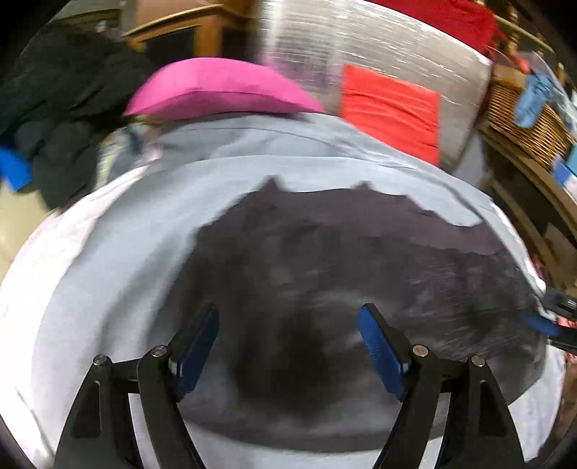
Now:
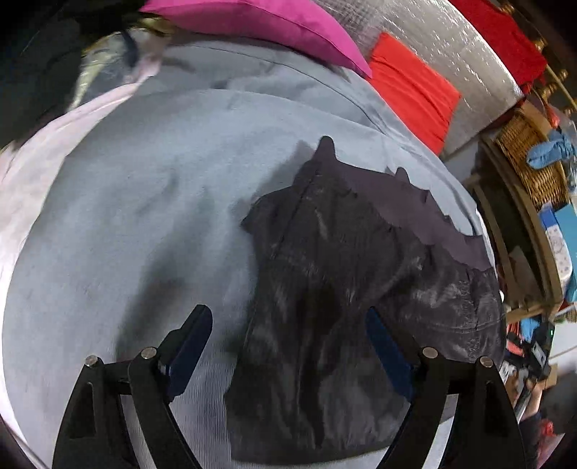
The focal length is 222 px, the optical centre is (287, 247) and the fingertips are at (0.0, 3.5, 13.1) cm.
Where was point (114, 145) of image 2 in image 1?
[130, 211]
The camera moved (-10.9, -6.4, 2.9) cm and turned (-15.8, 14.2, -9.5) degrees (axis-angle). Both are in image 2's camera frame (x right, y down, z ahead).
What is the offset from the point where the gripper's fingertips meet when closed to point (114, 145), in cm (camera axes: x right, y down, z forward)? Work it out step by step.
Match in image 1: (130, 211)
Lens distortion: too large to triangulate
Depth ~ 14.6 cm
Right of the camera ~ -16.5 cm
Down from the camera ~ -9.7 cm
From the fingertips = (right, down, depth) - fingertips = (-16.5, -9.7, 14.6) - (0.0, 3.5, 13.1) = (-16.5, -13.2, 1.5) cm
Between the fingers? no
